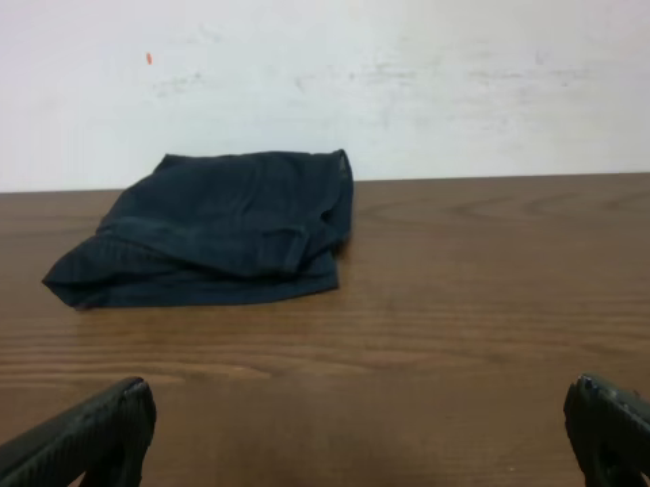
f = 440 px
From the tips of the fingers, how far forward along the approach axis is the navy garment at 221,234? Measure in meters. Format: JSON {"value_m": 0.276}
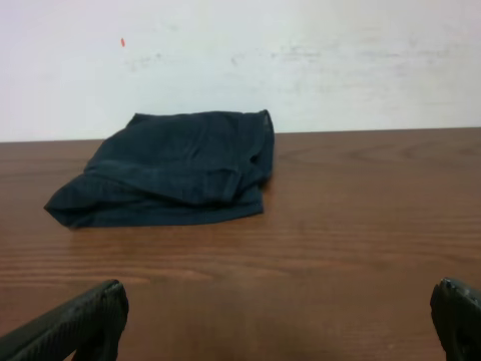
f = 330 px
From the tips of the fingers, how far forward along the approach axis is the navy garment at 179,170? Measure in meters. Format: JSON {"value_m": 0.279}
